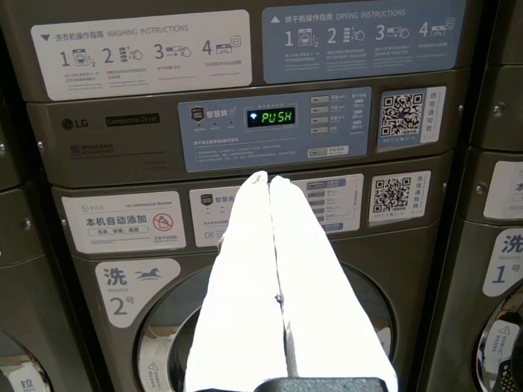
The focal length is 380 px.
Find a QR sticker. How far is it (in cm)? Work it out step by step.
Pixel: (402, 105)
Opposite edges: (381, 114), (422, 114)
Apparent size = 422 - 381 = 41 px
Physical size ~ 6.5 cm
Distance from the camera = focal length * physical size / apparent size = 380 * 6.5 / 41 = 60.2 cm
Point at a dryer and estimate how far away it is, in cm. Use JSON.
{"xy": [143, 230], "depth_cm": 63.0}
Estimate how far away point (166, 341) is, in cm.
74.7
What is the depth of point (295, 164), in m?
0.59
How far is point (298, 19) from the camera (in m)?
0.50
